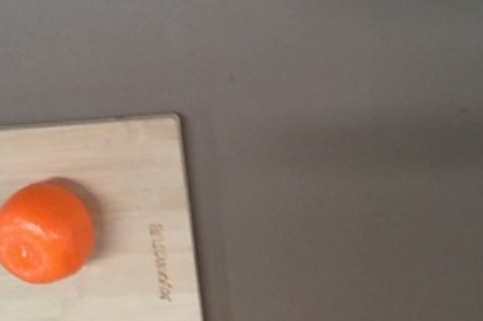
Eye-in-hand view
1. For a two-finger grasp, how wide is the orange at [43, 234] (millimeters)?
approx. 72 millimeters
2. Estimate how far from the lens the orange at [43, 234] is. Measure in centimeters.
approx. 45.3 centimeters
